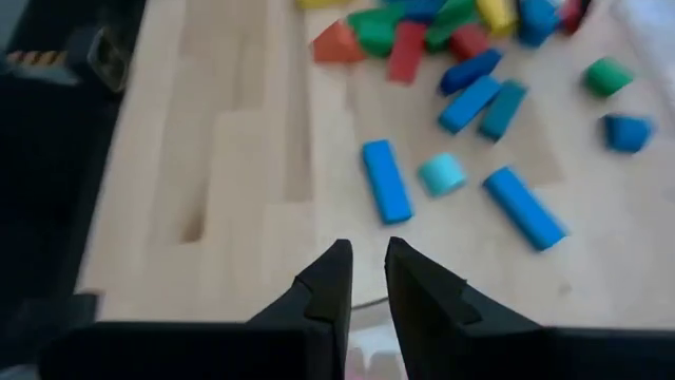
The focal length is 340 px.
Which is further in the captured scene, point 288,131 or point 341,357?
point 288,131

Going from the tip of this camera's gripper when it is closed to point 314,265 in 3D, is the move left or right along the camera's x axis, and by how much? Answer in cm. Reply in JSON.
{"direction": "left", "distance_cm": 1.7}

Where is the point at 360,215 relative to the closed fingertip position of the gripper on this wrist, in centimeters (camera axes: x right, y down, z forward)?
(0.6, 0.2, 18.8)

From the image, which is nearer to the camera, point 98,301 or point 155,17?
point 98,301

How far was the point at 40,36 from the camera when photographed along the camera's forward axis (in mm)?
367

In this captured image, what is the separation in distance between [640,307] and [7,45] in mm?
648

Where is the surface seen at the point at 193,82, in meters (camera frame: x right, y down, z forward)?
(-0.152, -0.112, 0.351)

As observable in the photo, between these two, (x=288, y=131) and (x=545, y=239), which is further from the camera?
(x=288, y=131)

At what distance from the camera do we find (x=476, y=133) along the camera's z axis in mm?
338

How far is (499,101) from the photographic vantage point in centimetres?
33.9

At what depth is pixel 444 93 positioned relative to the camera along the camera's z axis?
353mm

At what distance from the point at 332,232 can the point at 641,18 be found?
1.534ft

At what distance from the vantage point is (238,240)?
284 mm

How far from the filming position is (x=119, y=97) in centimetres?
33.4

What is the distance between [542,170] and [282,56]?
0.947 ft

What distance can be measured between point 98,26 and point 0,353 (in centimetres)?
27.3

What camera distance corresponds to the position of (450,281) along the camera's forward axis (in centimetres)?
7.6

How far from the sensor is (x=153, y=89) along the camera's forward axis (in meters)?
0.346

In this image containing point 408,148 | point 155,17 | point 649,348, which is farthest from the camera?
point 155,17

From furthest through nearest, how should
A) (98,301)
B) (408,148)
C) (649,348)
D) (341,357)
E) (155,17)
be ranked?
(155,17) > (408,148) > (98,301) > (341,357) > (649,348)

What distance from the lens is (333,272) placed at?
7.9 centimetres

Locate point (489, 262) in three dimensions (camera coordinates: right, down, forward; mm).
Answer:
(124, 59, 284)

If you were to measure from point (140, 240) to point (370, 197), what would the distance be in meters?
0.196

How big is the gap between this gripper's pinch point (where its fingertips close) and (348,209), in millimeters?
190

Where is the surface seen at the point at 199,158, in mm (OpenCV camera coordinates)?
(-130, -30, 314)

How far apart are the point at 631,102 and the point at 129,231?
1.669 feet

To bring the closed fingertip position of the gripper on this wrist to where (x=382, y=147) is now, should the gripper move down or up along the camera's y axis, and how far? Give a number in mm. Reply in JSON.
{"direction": "up", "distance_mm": 59}
